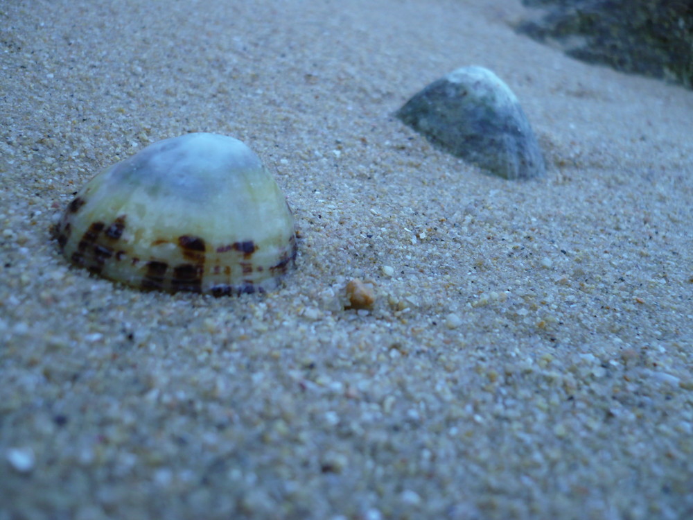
[request] Please report the distance between the lens and the spot at 563,240. Use millimetres.
[reply] Maybe 146 mm.
[request] Looking at this photo, what's the depth of the seashell at pixel 184,220 (millimetres)?
[reply] That's 109 mm.
[request] Which one is farther, camera-wise: the spot at 154,285 or the spot at 30,137?
[reply] That would be the spot at 30,137.
[request] Quick check: how far is the spot at 434,394 from the seashell at pixel 184,220 (millimetres)?
[reply] It's about 47 mm.
[request] Tell me the distance from the camera to the spot at 434,394. Use millimetres.
[reply] Looks like 103 mm.
[request] Distance of the spot at 30,137 relative to the spot at 154,285 (millimetres)?
[reply] The distance is about 48 mm.
